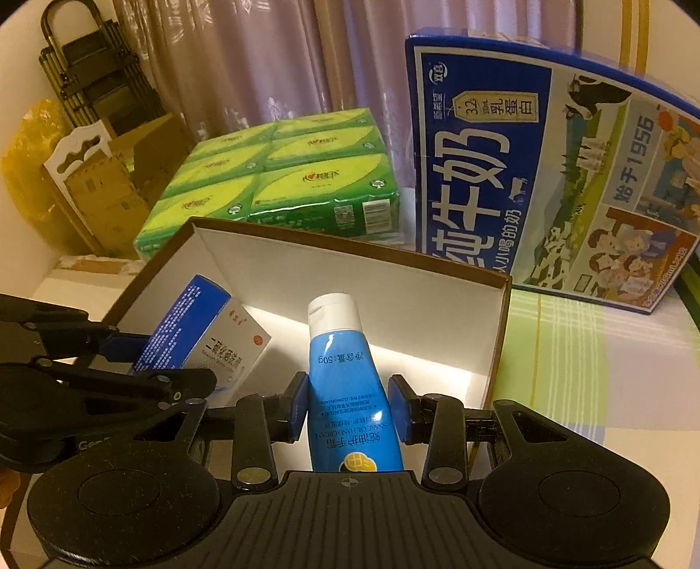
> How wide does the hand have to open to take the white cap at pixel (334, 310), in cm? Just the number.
2.4
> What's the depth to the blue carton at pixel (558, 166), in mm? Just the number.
188
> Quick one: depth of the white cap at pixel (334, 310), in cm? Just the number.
15.4
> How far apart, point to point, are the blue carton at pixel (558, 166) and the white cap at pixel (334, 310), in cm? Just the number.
19.2
